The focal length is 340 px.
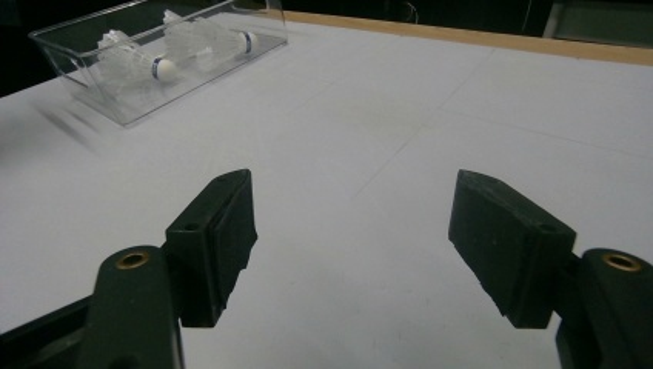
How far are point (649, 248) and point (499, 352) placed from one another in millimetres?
103

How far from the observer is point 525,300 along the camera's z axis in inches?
2.94

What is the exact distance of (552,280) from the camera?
72 millimetres

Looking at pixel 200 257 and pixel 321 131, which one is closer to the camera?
pixel 200 257

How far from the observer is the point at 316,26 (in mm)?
486

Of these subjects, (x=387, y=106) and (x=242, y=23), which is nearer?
(x=387, y=106)

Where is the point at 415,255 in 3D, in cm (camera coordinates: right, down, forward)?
(5.0, 3.9, 18.6)

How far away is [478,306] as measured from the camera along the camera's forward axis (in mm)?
160

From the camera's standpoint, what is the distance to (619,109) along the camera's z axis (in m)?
0.258

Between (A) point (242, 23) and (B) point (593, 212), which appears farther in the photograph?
(A) point (242, 23)

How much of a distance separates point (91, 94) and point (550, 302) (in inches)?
15.88

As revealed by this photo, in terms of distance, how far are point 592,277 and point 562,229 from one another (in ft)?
0.036

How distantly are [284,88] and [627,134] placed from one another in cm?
29.2

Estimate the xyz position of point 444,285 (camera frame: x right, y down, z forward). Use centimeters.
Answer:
(6.1, 5.1, 17.1)

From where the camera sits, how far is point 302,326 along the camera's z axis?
0.540ft

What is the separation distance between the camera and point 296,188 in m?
0.239

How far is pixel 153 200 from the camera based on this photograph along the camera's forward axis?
0.816ft

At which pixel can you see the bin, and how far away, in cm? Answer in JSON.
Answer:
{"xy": [193, 62], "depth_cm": 36.3}
